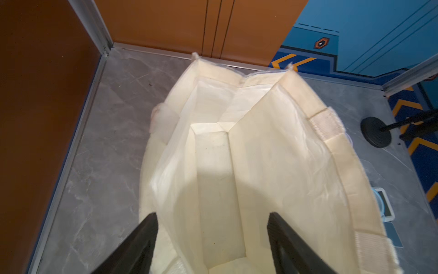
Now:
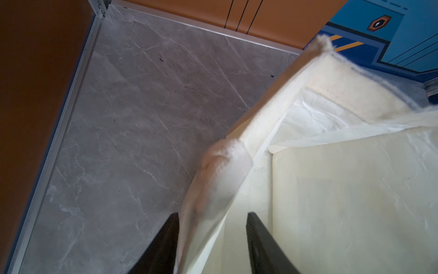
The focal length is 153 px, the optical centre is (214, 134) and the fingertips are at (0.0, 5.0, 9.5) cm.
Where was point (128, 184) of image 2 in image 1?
[125, 178]
